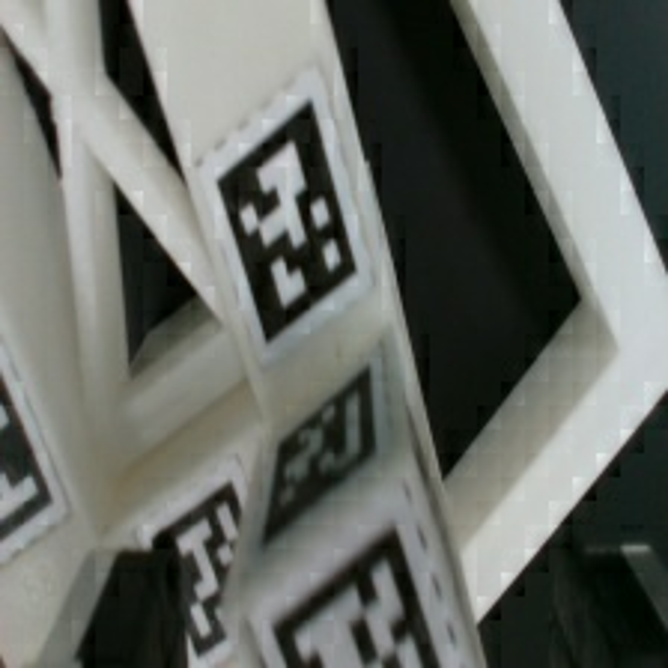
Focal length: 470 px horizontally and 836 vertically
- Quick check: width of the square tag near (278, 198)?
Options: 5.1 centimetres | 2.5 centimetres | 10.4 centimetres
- 2.5 centimetres
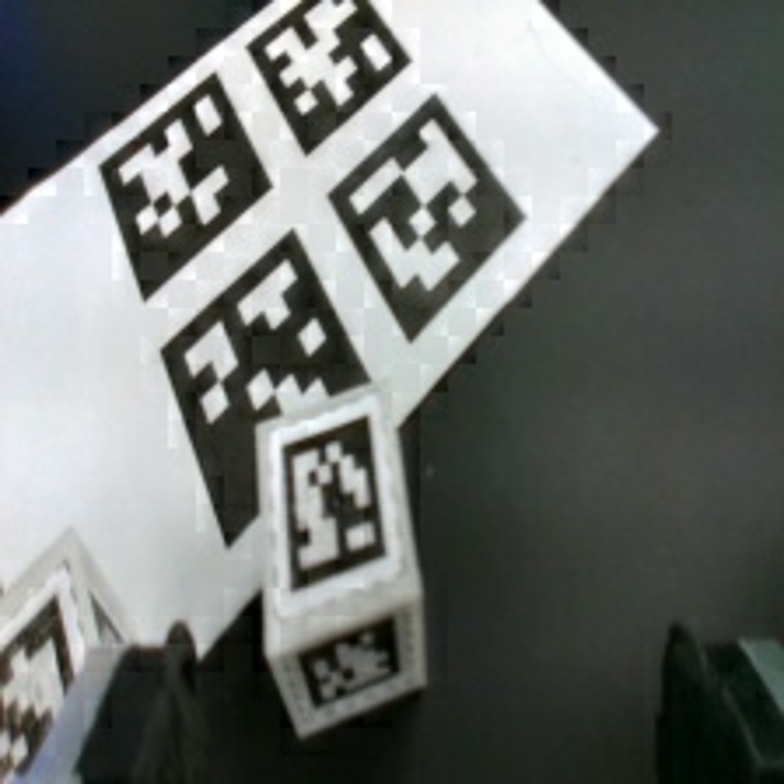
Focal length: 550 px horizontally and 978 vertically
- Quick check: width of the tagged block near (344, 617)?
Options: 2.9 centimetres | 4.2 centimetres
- 2.9 centimetres
